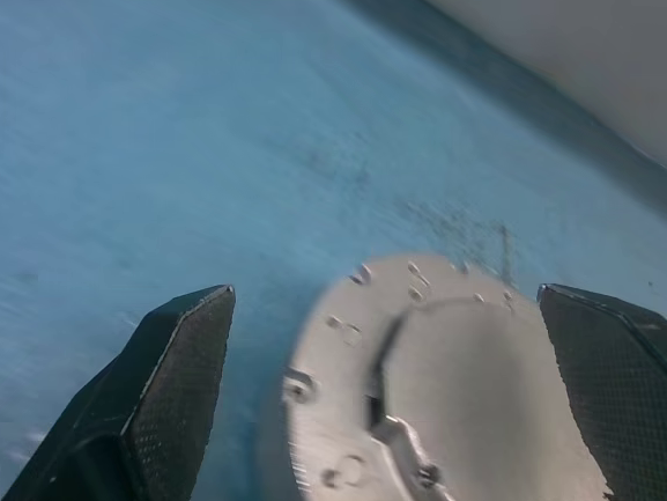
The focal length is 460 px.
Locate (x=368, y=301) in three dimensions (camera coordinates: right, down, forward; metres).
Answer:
(0.009, 0.013, 0.112)

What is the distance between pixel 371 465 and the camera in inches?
3.51

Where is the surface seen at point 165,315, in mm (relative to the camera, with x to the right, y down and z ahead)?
(-29, 11, 78)

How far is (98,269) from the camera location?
144mm

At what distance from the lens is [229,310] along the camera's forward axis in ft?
0.327

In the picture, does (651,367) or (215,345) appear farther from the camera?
(215,345)

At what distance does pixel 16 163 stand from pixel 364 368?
137 millimetres

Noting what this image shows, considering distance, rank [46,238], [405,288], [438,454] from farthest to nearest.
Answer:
1. [46,238]
2. [405,288]
3. [438,454]

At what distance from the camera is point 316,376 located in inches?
3.91

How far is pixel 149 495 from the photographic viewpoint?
0.062 m

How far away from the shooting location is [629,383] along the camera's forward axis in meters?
0.071

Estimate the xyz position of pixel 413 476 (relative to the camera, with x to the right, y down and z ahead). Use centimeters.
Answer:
(1.6, 4.4, 8.8)

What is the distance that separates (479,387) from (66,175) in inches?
5.94

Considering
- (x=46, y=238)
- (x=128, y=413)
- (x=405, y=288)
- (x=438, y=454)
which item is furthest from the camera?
(x=46, y=238)

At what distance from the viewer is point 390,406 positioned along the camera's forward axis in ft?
0.310

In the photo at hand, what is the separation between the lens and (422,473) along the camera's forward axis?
8.7cm

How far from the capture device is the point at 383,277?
0.389 feet

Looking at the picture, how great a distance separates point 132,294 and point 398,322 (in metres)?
0.086

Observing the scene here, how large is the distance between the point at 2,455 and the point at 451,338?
108 mm

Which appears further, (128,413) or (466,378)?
(466,378)

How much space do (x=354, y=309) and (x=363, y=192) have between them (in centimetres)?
13.8

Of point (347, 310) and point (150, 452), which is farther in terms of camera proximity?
point (347, 310)

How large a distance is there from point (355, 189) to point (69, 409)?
190 millimetres
